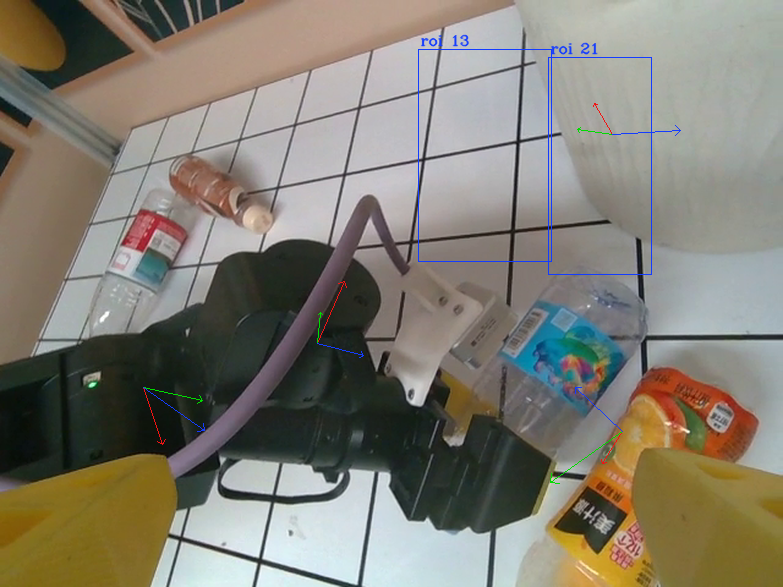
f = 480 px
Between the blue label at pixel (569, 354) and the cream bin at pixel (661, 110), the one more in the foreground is the cream bin.
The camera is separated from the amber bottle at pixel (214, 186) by 0.58 metres.
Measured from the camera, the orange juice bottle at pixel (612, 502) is 0.27 metres away.
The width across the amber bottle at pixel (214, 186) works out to 0.05 metres.
